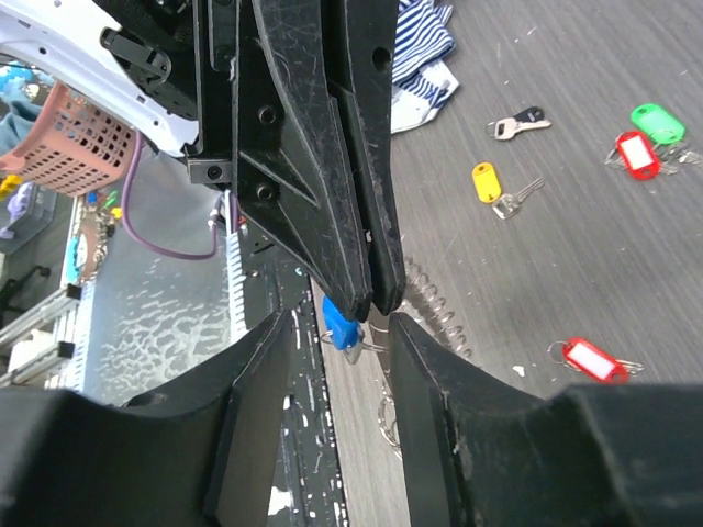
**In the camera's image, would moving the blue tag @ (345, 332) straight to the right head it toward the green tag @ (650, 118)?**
yes

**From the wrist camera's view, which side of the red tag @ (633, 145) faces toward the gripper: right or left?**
left

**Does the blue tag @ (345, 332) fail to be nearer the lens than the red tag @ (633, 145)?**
no

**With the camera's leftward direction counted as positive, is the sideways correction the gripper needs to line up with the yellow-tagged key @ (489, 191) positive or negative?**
negative

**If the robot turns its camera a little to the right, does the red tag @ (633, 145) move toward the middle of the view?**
yes

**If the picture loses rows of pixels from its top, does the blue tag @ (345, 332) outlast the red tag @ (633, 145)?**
yes

